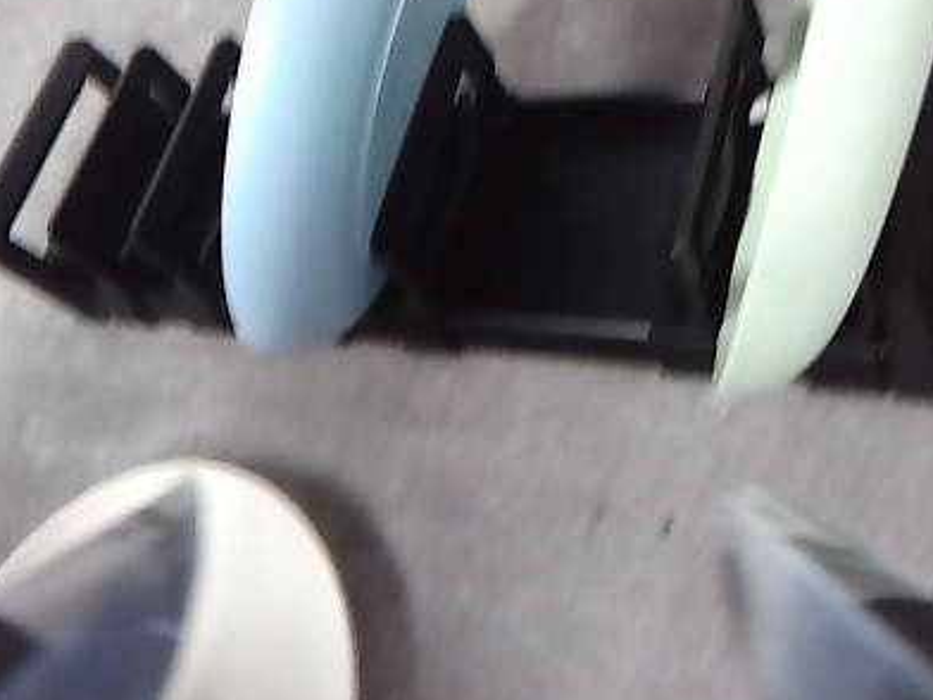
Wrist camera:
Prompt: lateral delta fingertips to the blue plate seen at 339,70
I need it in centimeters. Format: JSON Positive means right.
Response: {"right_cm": -3.3}

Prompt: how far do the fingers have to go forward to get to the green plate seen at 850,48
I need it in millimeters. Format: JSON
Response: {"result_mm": 97}

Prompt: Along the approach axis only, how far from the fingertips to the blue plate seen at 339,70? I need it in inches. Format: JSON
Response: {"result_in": 7.0}

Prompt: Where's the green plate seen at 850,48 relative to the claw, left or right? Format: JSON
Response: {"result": "right"}

